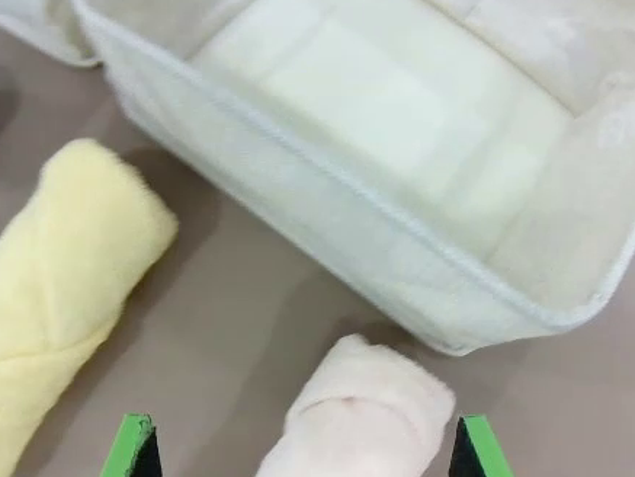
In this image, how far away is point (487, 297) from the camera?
0.20m

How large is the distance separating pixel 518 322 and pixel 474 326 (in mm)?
36

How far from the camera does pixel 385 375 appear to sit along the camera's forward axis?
0.23 metres

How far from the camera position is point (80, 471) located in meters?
0.28

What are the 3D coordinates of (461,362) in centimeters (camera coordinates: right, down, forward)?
(8.8, 7.4, 30.5)

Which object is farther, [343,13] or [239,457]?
[343,13]

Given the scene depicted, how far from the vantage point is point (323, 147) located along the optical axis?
0.33 metres

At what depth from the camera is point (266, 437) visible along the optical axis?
0.29m

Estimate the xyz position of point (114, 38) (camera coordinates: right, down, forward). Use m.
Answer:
(-0.089, -0.090, 0.211)

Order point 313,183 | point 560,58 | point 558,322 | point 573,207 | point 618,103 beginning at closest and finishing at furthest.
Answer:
point 558,322 → point 313,183 → point 573,207 → point 618,103 → point 560,58

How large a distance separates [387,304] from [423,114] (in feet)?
0.43

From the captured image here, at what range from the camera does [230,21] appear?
0.34 metres

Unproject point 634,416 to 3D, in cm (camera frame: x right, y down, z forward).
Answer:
(22.2, 11.9, 30.6)

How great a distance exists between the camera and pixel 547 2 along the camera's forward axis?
0.29 meters

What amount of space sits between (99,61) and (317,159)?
0.22 metres

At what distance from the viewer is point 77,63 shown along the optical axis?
1.069ft

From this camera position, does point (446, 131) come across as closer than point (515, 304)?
No

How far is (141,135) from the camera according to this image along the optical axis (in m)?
0.32

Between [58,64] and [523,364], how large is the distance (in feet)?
1.23

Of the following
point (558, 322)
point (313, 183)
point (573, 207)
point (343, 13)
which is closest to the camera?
point (558, 322)

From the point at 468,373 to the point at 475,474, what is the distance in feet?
0.66

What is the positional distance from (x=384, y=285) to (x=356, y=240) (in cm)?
3.8

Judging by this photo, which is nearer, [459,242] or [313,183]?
[313,183]
